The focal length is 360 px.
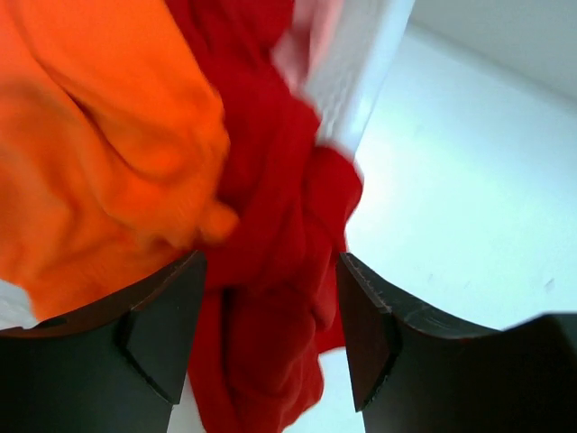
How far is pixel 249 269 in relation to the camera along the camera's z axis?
6.93 inches

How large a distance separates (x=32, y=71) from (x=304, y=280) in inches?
5.91

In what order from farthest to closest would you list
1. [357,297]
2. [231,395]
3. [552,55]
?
1. [552,55]
2. [231,395]
3. [357,297]

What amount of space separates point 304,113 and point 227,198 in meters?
0.060

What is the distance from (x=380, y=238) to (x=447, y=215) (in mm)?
66

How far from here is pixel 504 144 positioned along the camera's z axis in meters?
0.317

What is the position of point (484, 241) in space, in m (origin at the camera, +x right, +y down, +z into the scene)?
(0.182, 0.019, 0.315)

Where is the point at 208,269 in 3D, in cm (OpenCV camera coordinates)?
(-3.7, 2.5, 18.0)

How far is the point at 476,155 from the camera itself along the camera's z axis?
31.3cm

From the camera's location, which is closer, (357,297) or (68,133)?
(357,297)

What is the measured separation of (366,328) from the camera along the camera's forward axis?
0.097m

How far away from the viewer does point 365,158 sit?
296 millimetres

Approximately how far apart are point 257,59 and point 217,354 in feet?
0.533

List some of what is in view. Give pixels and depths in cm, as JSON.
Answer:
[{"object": "bunched red shirt", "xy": [262, 162], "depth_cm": 17.6}]

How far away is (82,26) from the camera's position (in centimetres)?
15.0

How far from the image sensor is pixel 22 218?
0.194 m

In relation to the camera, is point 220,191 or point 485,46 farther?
point 485,46

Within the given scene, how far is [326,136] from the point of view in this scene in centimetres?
19.0
